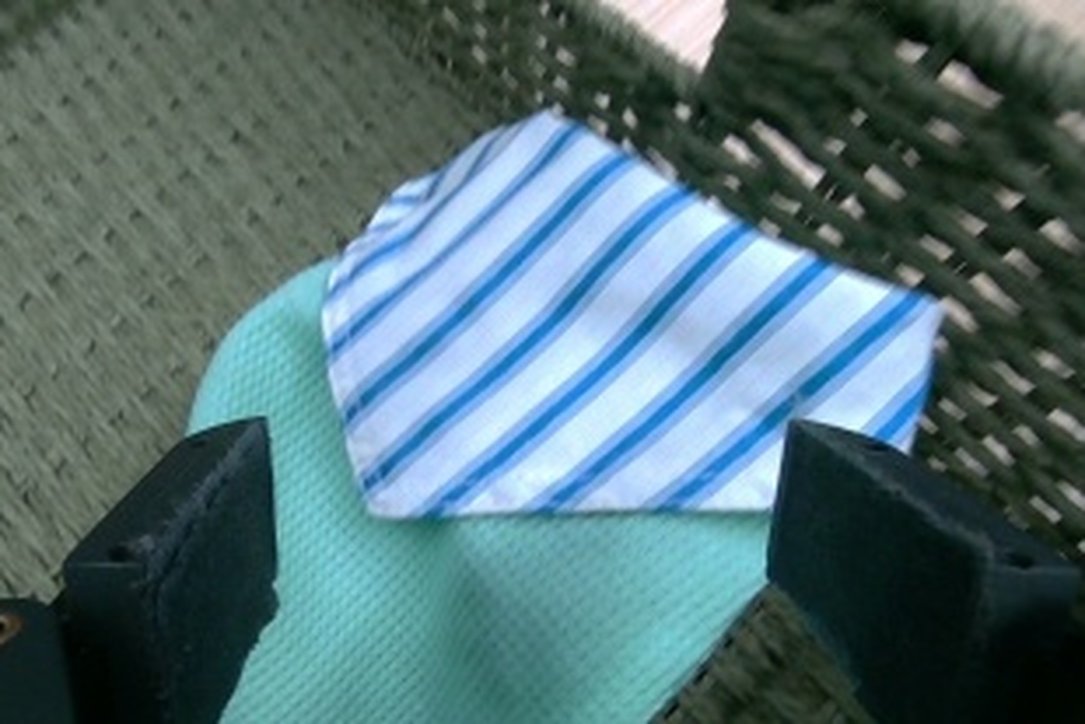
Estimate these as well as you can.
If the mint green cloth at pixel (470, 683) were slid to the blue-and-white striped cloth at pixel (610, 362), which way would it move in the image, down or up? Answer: Up.
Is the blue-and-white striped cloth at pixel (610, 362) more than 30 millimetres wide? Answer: Yes.
